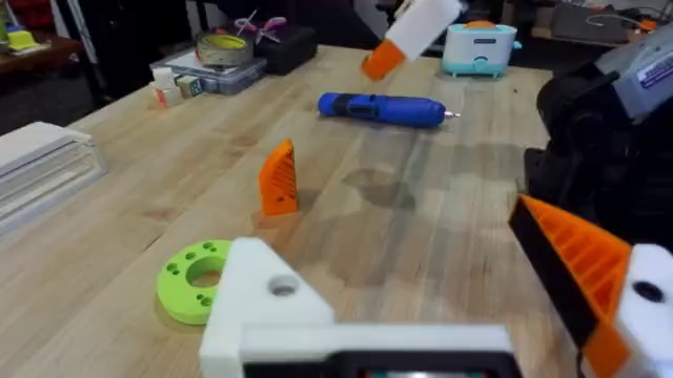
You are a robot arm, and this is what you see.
What's the distance from my viewpoint to the surface at x=43, y=85? No need to be exact. Approx. 3.00 m
What's the distance from my viewpoint to the surface at x=228, y=166? No need to be exact. Approx. 0.53 m
What's the distance from my viewpoint to the surface at x=526, y=313? No need to be exact. Approx. 0.34 m
